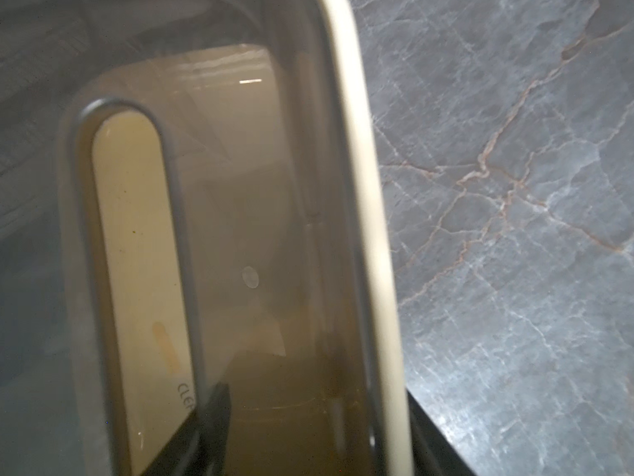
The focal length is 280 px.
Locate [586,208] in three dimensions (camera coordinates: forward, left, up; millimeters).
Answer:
(126, -118, 12)

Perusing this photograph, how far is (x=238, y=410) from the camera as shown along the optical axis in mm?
116

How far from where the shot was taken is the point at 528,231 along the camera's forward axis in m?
0.127

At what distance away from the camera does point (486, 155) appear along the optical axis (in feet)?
0.416

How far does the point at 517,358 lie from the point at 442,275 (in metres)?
0.048

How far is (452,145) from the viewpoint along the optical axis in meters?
0.127

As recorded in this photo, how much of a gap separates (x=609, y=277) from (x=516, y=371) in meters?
0.055

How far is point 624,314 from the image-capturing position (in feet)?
0.412

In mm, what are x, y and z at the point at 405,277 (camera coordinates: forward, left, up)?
(129, -40, -17)

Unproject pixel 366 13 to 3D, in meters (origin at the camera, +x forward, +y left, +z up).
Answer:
(0.129, -0.022, 0.096)

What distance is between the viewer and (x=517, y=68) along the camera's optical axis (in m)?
0.126

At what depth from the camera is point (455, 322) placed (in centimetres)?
12.8

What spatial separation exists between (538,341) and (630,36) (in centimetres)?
12.9

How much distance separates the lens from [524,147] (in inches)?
4.97

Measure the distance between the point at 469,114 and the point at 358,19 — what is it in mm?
64

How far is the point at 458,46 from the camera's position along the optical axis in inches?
5.00

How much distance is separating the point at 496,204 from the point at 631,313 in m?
0.072

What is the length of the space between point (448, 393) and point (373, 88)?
5.24 inches
